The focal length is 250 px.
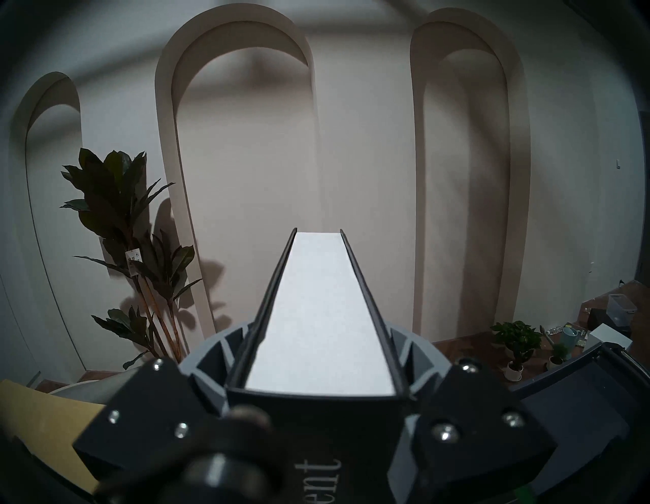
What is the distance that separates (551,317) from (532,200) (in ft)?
3.314

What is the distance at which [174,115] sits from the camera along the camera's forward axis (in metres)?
1.266

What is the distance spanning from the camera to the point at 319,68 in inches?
43.61

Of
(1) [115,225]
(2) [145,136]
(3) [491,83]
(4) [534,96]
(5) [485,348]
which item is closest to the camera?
(1) [115,225]

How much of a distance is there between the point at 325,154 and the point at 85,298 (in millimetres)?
1913

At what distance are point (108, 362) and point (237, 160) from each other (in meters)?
1.870

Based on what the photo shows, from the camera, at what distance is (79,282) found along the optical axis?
145.7 cm

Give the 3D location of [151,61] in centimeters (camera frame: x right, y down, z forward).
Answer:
(-84.1, -94.8, 100.7)

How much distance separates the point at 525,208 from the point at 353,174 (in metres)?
1.154

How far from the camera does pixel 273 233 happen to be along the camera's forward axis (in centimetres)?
149.6

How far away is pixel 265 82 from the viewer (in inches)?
49.88

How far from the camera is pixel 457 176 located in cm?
149.4

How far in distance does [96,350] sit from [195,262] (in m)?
1.238

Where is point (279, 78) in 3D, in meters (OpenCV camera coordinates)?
(-0.222, -0.948, 1.266)

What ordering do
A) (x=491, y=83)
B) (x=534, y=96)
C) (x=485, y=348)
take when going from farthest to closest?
1. (x=485, y=348)
2. (x=491, y=83)
3. (x=534, y=96)

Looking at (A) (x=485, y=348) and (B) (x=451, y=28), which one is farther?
(A) (x=485, y=348)

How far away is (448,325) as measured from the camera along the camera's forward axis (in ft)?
5.842

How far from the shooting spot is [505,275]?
1.645 m

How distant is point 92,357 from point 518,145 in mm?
3470

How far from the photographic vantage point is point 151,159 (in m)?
1.143

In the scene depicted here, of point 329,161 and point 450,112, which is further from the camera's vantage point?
point 450,112

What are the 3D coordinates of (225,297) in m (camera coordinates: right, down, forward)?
(-0.618, 0.308, 1.589)

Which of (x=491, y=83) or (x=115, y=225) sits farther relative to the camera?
(x=491, y=83)
